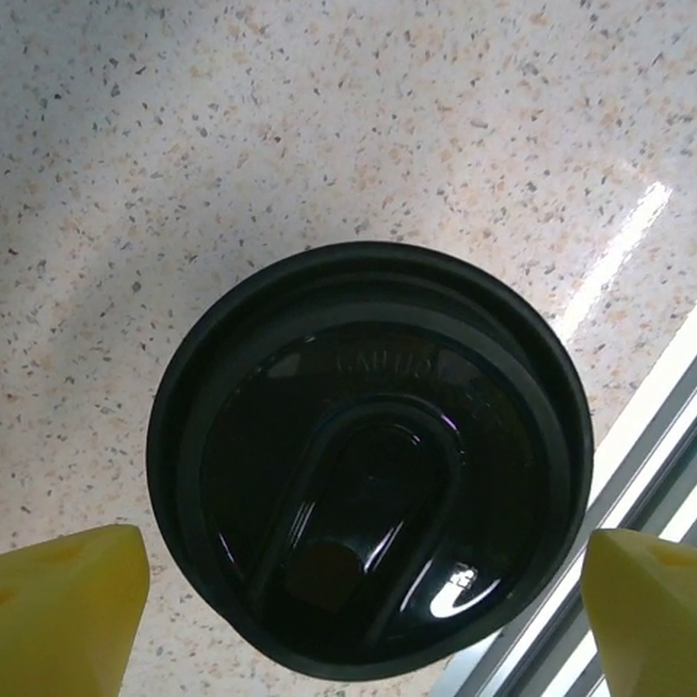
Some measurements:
Prompt: In the tool frame, what's the up-or-down component of the offset to the takeout coffee at 371,487 from the tool axis? Reply in plain English.
Response: Go 4 mm up.

Prompt: What is the distance between the camera and the takeout coffee at 371,487? Reply in plain English.
Response: About 102 mm from the camera.

